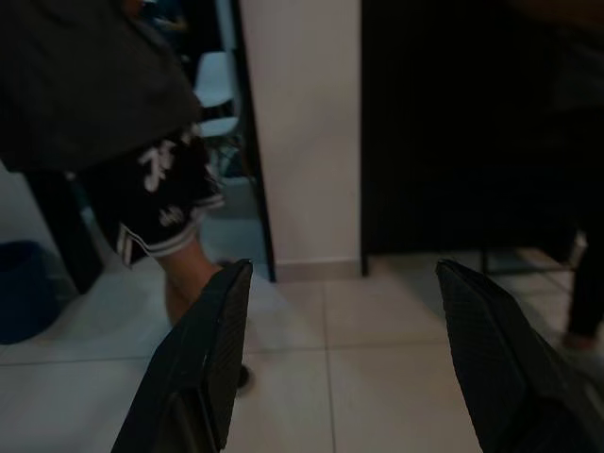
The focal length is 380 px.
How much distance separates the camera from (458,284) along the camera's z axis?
9.5 centimetres

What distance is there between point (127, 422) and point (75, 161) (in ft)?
2.395

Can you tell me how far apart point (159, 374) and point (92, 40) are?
0.714 meters

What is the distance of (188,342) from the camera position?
7.5cm

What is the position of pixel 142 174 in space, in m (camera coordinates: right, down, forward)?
(-0.288, -0.089, 0.703)

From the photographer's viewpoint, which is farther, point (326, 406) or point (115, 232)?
point (326, 406)

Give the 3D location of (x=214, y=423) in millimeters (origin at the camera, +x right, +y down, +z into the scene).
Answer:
(-15, 35, 68)

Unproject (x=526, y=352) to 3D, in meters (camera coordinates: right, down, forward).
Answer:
(0.042, 0.024, 0.071)

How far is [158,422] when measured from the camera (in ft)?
0.200

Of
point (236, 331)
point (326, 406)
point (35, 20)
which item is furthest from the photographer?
point (326, 406)

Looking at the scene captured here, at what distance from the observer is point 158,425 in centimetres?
6.1

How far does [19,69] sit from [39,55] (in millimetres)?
41

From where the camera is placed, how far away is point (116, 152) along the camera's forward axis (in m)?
0.675

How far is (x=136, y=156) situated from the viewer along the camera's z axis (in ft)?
2.267

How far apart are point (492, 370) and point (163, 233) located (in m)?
0.728

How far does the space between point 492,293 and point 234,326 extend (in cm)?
5.7

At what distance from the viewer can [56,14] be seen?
0.601 meters

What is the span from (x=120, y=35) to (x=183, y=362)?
72.3 cm

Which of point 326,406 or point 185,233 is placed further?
point 326,406

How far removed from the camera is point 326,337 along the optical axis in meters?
1.207

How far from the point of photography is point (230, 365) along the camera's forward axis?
8.3cm

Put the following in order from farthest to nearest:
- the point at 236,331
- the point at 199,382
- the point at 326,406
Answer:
the point at 326,406, the point at 236,331, the point at 199,382
